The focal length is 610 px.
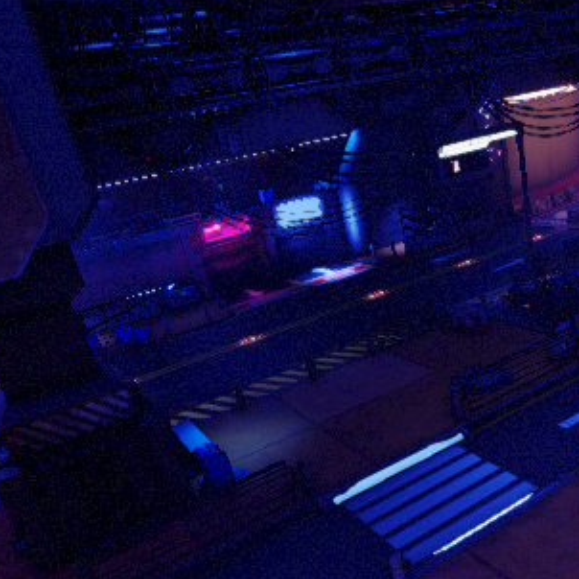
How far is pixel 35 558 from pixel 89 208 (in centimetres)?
852

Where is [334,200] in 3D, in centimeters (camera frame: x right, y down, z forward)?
(350, -595, 4468)

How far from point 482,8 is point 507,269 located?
46.2 feet

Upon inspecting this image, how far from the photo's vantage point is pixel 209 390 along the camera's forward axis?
25831 millimetres

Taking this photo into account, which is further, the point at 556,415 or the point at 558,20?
the point at 558,20

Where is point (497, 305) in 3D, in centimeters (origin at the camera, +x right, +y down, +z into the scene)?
(963, 74, 2730)

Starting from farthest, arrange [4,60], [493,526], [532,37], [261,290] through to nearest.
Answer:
[261,290]
[532,37]
[4,60]
[493,526]

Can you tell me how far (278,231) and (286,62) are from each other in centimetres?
2612

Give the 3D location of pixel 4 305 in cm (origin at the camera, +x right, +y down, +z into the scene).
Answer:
(-620, 54, 1540)

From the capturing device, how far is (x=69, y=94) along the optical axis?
50.8 ft

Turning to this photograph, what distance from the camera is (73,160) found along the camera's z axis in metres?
15.3

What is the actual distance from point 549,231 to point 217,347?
2297 cm

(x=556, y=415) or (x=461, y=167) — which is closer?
(x=556, y=415)

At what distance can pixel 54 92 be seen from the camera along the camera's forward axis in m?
15.2

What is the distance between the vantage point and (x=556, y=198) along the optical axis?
1813 inches

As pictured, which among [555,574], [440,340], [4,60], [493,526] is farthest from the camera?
[440,340]

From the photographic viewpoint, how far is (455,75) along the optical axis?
76.0ft

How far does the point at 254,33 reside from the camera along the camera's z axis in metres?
18.4

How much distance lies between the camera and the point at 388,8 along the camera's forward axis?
10.1 metres

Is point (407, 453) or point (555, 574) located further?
point (407, 453)

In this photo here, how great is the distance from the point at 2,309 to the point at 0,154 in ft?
18.1

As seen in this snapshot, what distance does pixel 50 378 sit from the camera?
1635 centimetres

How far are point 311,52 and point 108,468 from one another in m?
12.1
